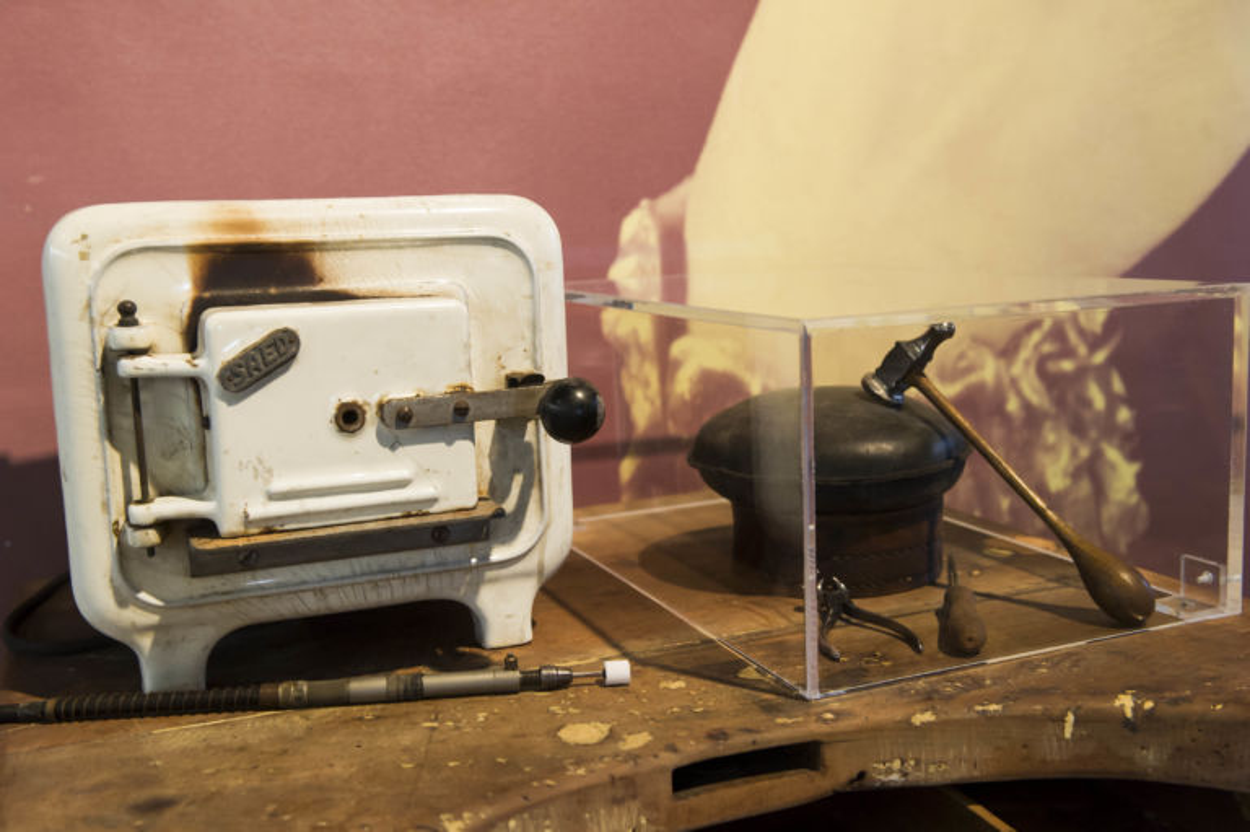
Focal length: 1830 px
Estimate the distance from the camera to pixel x=93, y=179. (Unit: inches)
Answer: 52.2
Camera distance of the hammer head? (Unit: inches)
Answer: 46.9
How far apart are the metal latch on oven door at x=511, y=401 and the hammer at x=1084, y=554 in real space, point to point? (Unit: inches)
Answer: 15.6
How far is the hammer from where the picture was taken? (Unit: inches)
Answer: 47.2
Find the distance between the metal bracket at x=340, y=541 and the camera. (Unit: inches)
Answer: 42.0
Which is the more distant of pixel x=381, y=486 and pixel x=409, y=13?
Answer: pixel x=409, y=13
